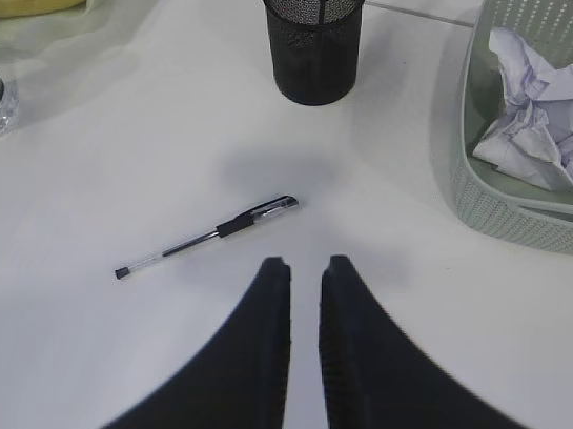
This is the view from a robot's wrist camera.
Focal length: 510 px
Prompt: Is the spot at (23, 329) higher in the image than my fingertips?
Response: No.

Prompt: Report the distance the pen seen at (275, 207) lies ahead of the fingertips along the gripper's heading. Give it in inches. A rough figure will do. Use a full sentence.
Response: Along where the gripper points, the separation between its tips and the pen seen at (275, 207) is 11 inches.

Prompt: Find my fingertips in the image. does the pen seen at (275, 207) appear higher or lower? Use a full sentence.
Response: The pen seen at (275, 207) is higher in the image.

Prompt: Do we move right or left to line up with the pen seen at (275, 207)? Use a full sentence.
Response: To line up with the pen seen at (275, 207), the gripper must shift left.

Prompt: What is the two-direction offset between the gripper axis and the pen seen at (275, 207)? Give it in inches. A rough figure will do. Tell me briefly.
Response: You'd move 1 inch left and 5 inches down.

